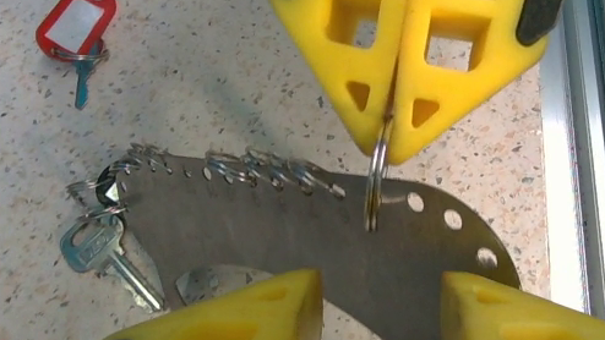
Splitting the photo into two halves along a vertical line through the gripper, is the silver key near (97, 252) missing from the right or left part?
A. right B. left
A.
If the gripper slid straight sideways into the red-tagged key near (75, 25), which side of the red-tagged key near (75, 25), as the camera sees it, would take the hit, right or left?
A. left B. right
B.
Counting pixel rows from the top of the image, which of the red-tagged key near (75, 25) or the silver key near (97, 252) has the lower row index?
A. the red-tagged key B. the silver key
A.
